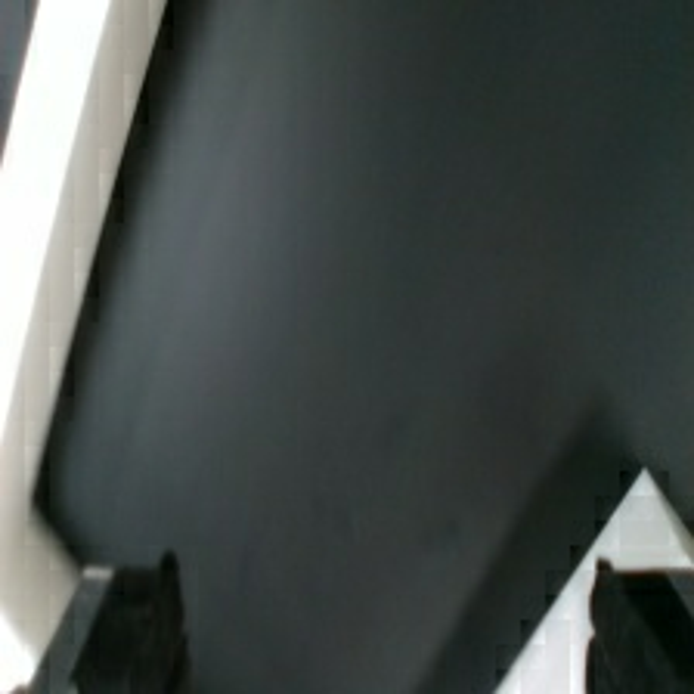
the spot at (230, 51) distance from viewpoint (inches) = 6.8
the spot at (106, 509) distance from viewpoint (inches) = 8.5
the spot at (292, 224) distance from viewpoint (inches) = 7.0
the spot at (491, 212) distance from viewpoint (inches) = 6.5
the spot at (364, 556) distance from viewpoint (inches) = 7.7
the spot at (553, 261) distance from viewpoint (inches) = 6.5
